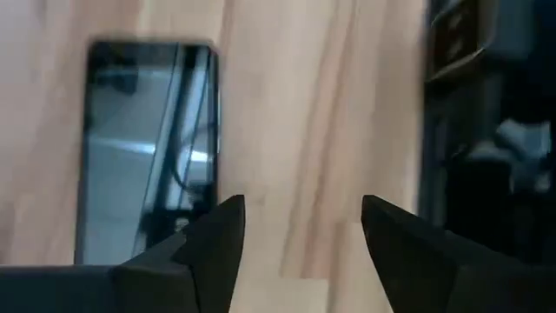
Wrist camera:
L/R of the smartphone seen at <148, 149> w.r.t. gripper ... Left
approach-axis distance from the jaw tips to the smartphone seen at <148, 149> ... 6.6 centimetres
